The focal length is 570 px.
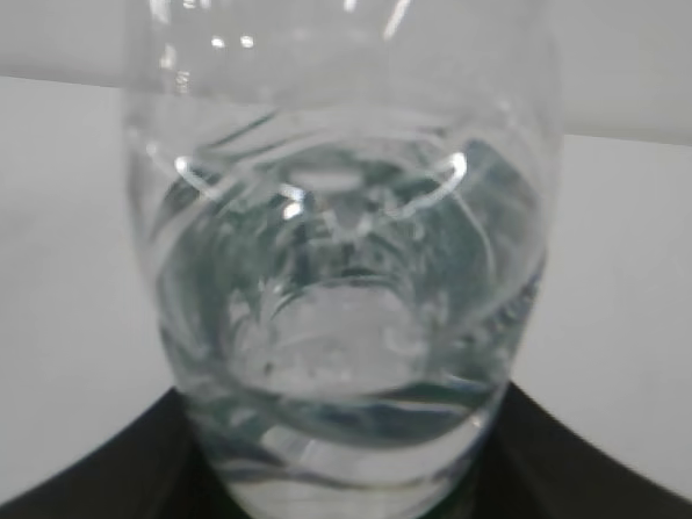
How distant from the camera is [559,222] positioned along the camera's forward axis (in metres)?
0.355

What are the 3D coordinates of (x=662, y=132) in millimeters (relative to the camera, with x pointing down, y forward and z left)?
(-95, 429, -238)

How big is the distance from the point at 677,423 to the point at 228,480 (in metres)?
0.214

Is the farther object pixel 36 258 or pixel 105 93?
pixel 105 93

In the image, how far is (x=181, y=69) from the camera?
417 millimetres

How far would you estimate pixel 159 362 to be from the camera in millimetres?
280

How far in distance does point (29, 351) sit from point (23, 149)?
0.243 metres

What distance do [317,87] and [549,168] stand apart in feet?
0.563

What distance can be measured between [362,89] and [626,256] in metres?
0.197

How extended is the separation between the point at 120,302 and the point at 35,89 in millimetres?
369

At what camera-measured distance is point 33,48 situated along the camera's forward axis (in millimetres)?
562

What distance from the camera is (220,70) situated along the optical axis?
407 mm

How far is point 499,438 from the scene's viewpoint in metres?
0.080

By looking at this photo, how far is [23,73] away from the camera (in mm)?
587

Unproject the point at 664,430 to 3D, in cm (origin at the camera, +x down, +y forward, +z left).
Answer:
(7.0, 23.9, -13.0)

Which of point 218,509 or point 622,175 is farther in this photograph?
point 622,175

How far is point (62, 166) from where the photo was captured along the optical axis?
439 mm

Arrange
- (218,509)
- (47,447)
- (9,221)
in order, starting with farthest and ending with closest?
1. (9,221)
2. (47,447)
3. (218,509)

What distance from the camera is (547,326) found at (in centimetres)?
28.7

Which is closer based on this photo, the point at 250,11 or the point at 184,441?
the point at 184,441

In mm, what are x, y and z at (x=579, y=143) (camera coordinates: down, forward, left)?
(-88, 432, -177)

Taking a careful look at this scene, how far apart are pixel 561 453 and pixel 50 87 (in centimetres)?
62.2

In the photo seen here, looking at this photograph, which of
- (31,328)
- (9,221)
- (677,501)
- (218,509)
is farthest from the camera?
(9,221)
